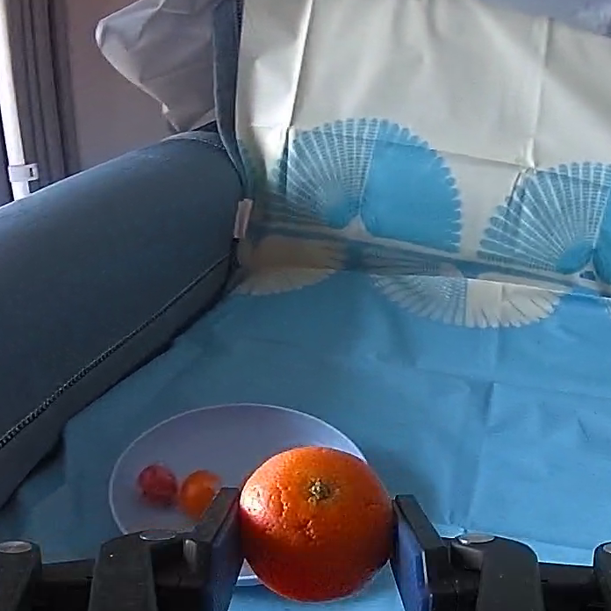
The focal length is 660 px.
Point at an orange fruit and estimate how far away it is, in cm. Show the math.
Position in the image: (317, 512)
Edges: (316, 447), (316, 600)
Size in the image = 600 - 447 = 153 px
Real size ≈ 3.1 cm
Distance from the camera = focal length × real size / size in the image = 660 × 3.1 / 153 = 13.4 cm
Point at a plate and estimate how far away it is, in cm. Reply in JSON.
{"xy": [229, 441], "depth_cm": 54.8}
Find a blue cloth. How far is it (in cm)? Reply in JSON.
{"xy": [488, 456], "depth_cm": 55.2}
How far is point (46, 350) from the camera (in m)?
0.532
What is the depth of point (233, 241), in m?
0.859
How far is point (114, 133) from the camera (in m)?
1.164
